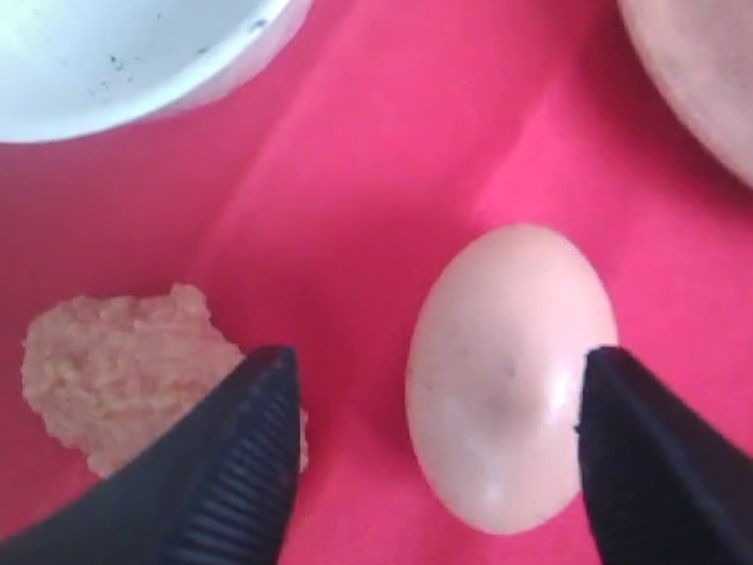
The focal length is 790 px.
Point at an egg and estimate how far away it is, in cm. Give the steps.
Pixel: (509, 376)
Endpoints: (468, 523), (543, 226)
Span in the image = √((543 - 468)² + (523 - 226)²) = 306 px
Physical span ≈ 5.8 cm
Distance from the camera = focal length × physical span / span in the image = 790 × 5.8 / 306 = 15.0 cm
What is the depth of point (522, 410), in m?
0.14
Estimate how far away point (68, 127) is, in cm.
15.0
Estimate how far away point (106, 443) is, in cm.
16.7
